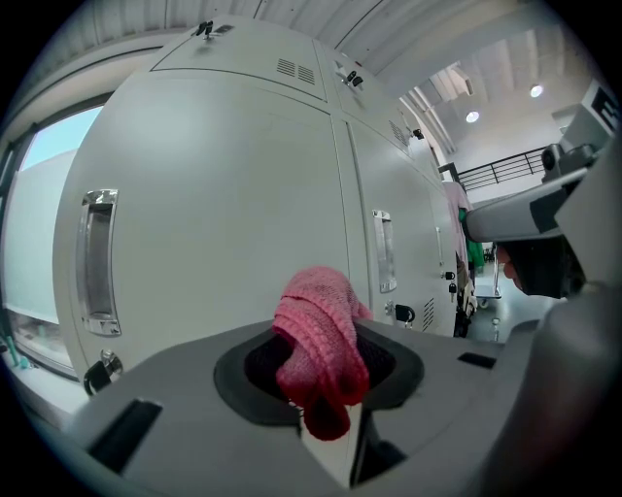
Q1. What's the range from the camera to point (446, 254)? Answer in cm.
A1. In camera coordinates, point (446, 254) has a depth of 36.5 cm.

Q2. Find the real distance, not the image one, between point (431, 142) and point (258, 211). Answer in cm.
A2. From point (431, 142) to point (258, 211) it is 662.7 cm.

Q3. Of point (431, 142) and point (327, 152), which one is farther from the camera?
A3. As for point (327, 152) and point (431, 142), the farther away is point (431, 142).

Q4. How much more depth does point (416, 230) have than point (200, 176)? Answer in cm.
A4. The depth of point (416, 230) minus the depth of point (200, 176) comes out to 15.7 cm.

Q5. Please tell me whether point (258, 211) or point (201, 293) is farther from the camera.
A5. Of point (258, 211) and point (201, 293), the one farther from the camera is point (258, 211).

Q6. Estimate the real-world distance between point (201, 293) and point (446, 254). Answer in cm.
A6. Point (446, 254) lies at a distance from point (201, 293) of about 56.9 cm.

